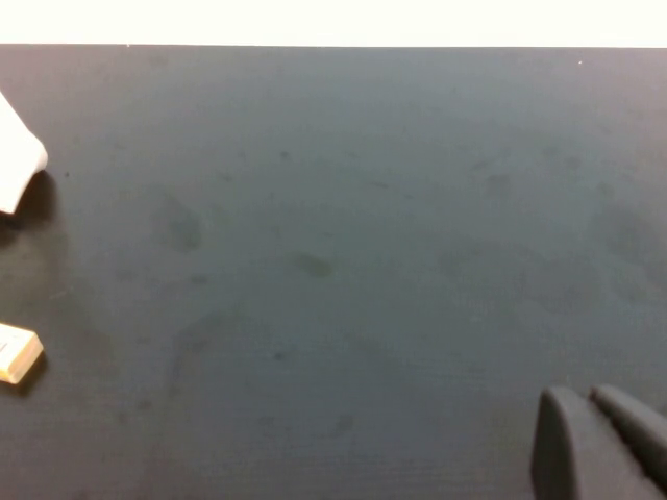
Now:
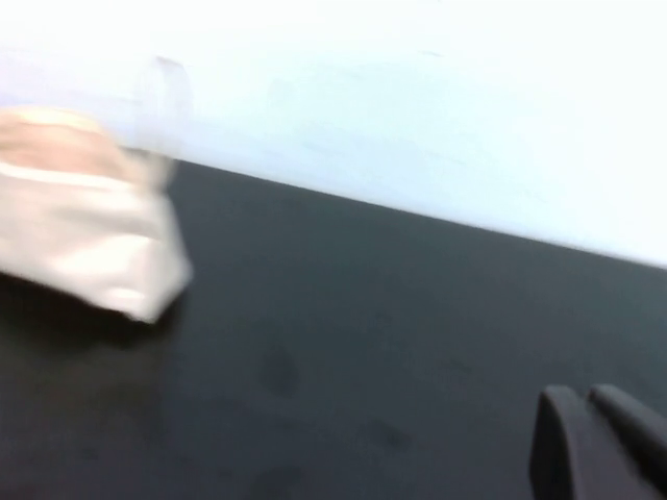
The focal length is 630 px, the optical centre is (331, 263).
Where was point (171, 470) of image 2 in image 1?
[68, 351]
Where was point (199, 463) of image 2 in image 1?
[99, 337]
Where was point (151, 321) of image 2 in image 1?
[13, 210]
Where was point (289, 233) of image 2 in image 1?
[159, 93]
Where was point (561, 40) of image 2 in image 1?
out of view
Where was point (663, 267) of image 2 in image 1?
[561, 49]
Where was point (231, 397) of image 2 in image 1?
[124, 266]
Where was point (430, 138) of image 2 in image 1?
out of view
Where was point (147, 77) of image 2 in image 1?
out of view
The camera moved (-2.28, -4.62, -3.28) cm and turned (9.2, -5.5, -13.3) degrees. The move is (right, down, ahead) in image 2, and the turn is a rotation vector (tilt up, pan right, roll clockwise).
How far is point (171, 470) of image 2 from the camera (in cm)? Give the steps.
In image 1: (68, 351)
Lens distortion: small
Corrected for the turn = (68, 351) rotated by (-9.2, 5.5, 13.3) degrees = (105, 395)
Shift in y = 395 - 470 = -75 px
Pixels from centre = 395 - 263 = 132 px
Depth = (focal length * move down - pixels from centre * move ahead) / shift = (630 * (-4.62) - 132 * (-3.28)) / (-75) = (-2910.6 - (-432.96)) / (-75) = -2477.64 / (-75) = 33.0 cm
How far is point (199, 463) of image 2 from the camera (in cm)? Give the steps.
In image 1: (99, 337)
Lens distortion: small
Corrected for the turn = (99, 337) rotated by (-9.2, 5.5, 13.3) degrees = (138, 389)
Shift in y = 389 - 463 = -74 px
Pixels from centre = 389 - 263 = 126 px
Depth = (focal length * move down - pixels from centre * move ahead) / shift = (630 * (-4.62) - 126 * (-3.28)) / (-74) = (-2910.6 - (-413.28)) / (-74) = -2497.32 / (-74) = 33.7 cm
